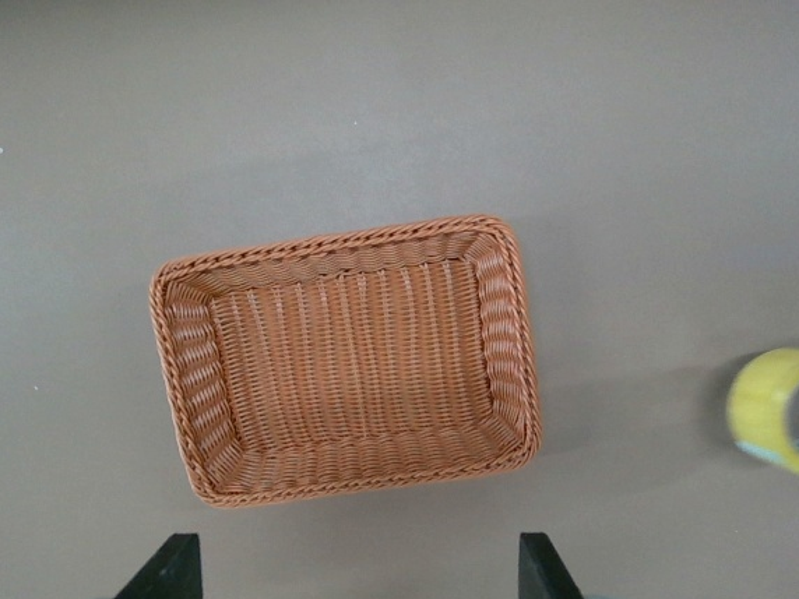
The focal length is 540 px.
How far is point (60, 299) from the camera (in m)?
0.56
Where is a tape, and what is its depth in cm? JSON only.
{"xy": [780, 412], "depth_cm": 49.9}
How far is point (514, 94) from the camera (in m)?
0.53
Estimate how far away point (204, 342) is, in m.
0.55
